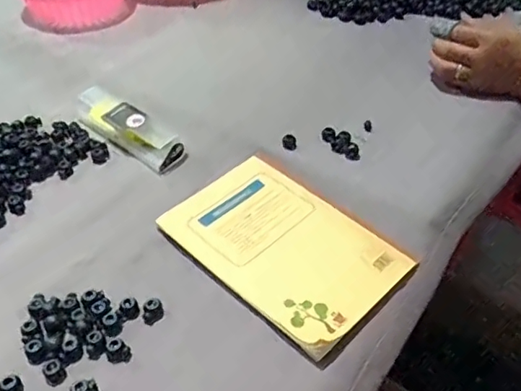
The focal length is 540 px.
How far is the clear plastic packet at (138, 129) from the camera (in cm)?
61.6
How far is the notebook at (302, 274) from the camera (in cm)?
49.5
